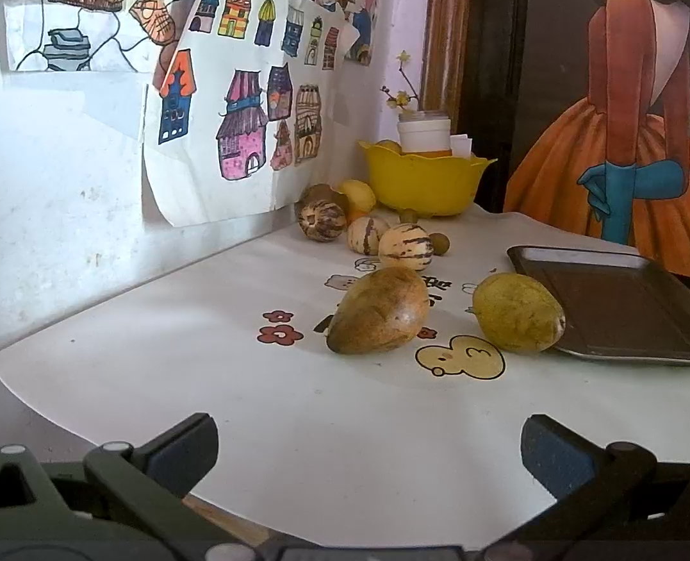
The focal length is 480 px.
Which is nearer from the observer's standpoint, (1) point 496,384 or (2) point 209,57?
(1) point 496,384

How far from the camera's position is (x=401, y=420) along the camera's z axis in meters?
0.24

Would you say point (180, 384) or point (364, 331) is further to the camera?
point (364, 331)

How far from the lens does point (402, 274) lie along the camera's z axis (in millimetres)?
307

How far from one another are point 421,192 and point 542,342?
0.43 meters

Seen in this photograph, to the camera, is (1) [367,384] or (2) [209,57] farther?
(2) [209,57]

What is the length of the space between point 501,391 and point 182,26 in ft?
1.23

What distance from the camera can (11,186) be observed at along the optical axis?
24.2cm

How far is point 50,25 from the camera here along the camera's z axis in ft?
0.75

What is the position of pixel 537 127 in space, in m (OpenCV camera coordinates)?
(0.422, -0.343, 0.954)

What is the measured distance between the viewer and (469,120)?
39.61 inches

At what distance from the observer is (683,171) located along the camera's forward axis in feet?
2.77

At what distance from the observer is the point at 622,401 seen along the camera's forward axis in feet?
0.89

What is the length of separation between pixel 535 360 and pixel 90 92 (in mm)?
372

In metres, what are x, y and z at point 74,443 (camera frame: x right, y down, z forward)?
(-0.146, 0.085, 0.214)

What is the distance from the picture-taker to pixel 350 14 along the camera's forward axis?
0.63m

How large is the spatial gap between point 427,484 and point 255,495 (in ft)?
0.25
